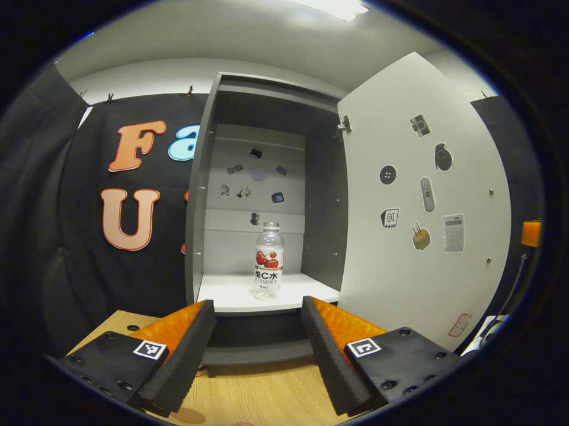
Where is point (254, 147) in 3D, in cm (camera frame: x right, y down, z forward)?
(-10.6, -28.0, 66.7)

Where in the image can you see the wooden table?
(246, 396)

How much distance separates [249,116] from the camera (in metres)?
0.563

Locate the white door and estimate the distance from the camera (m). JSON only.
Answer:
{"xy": [411, 207], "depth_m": 0.276}

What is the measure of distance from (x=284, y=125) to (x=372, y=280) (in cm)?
62.9

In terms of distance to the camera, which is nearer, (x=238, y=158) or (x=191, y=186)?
(x=191, y=186)

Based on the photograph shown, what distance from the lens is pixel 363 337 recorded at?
8.2 centimetres

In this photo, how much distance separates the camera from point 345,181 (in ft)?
1.556

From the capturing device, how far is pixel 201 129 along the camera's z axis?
12.65 inches

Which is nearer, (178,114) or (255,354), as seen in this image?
(255,354)

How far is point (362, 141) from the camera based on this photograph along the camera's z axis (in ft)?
1.320

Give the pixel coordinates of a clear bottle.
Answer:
(268, 260)

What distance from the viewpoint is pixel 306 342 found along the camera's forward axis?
0.433m

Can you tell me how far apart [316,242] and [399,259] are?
324mm

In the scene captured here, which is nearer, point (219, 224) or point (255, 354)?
point (255, 354)

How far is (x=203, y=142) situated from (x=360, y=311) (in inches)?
20.15

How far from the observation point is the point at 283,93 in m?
0.430

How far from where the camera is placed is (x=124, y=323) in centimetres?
45.2

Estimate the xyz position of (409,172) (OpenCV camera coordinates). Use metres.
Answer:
(0.228, -0.081, 0.280)

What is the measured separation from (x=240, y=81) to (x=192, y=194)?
0.385 meters

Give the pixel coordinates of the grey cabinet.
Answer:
[201, 195]
